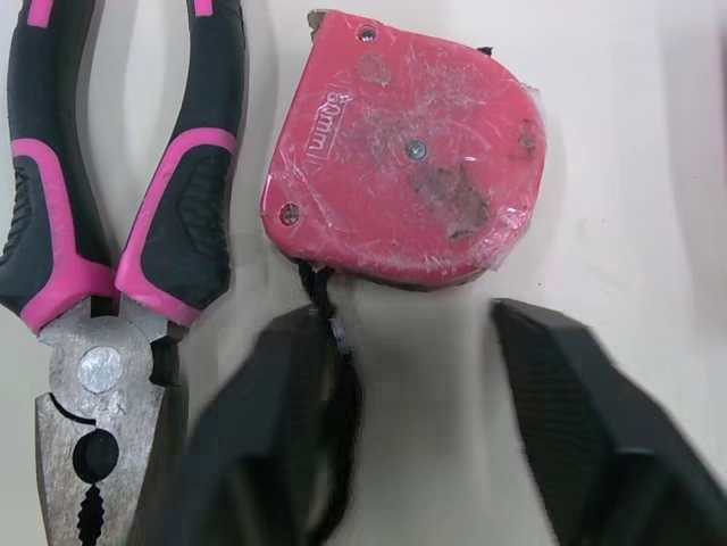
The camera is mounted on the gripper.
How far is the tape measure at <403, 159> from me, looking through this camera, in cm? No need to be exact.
9 cm from the camera.
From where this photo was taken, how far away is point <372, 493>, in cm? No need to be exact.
Maybe 9 cm.
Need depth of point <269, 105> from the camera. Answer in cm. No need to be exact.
The camera is 11 cm from point <269, 105>.
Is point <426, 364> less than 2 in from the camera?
No
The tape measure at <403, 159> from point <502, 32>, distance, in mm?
~58 mm
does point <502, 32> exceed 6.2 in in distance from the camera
No
